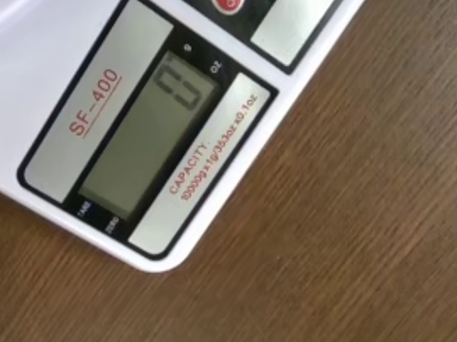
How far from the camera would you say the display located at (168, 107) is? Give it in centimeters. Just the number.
17.1
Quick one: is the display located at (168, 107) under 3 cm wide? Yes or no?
Yes.
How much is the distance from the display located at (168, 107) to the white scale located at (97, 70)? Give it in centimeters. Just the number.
2.4
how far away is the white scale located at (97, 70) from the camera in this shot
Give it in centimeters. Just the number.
16.5
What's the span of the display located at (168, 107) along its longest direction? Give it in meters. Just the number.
0.051
